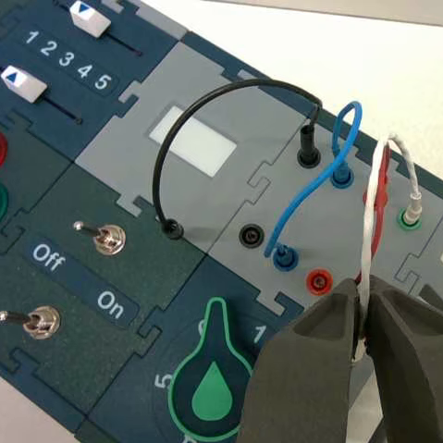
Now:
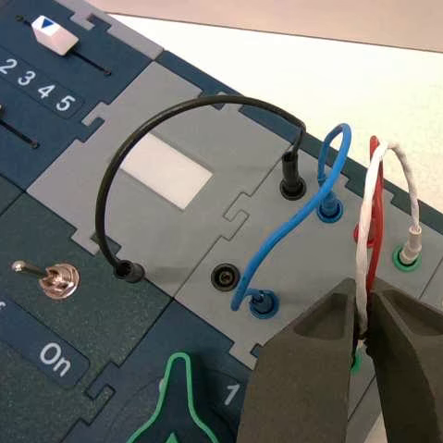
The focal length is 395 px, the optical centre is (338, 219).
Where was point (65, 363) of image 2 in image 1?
[118, 307]
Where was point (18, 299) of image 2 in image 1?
[76, 254]
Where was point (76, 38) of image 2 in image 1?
[108, 21]
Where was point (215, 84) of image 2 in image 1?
[236, 62]
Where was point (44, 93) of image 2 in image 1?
[84, 73]
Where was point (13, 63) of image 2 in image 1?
[53, 45]
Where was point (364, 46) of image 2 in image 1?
[373, 21]
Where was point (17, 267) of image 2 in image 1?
[77, 227]
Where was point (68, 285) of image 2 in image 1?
[117, 243]
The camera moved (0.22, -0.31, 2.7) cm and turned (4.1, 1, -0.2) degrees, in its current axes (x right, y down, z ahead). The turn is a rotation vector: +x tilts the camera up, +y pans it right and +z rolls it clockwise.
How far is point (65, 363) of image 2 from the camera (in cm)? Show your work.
Same point in image 1: (118, 307)
Lens distortion: small
Corrected for the turn = (118, 307) rotated by (-4.1, -1, 0.2) degrees = (104, 337)
Shift in x = 104 - 65 = 39 px
Pixels from centre = 104 - 338 = -234 px
Depth = (focal length * move right - pixels from centre * move ahead) / shift = (395 * 0.22 - (-234) * 2.7) / 39 = (86.9 - (-631.8)) / 39 = 718.7 / 39 = 18.4 cm
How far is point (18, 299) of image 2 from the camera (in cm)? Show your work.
Same point in image 1: (76, 254)
Lens distortion: small
Corrected for the turn = (76, 254) rotated by (-4.1, -1, 0.2) degrees = (63, 282)
Shift in x = 63 - 18 = 45 px
Pixels from centre = 63 - 338 = -275 px
Depth = (focal length * move right - pixels from centre * move ahead) / shift = (395 * 0.22 - (-275) * 2.7) / 45 = (86.9 - (-742.5)) / 45 = 829.4 / 45 = 18.4 cm
